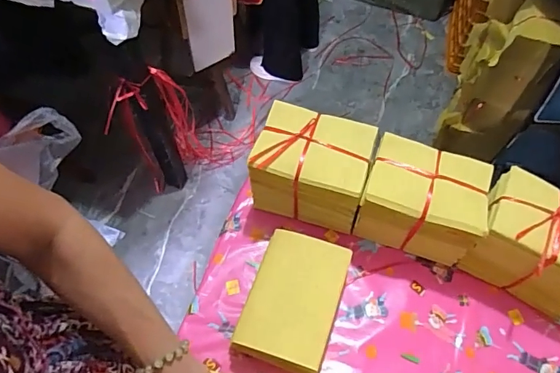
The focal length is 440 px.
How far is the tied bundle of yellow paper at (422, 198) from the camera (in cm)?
65.8
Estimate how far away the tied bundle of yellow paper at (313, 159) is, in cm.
67.1
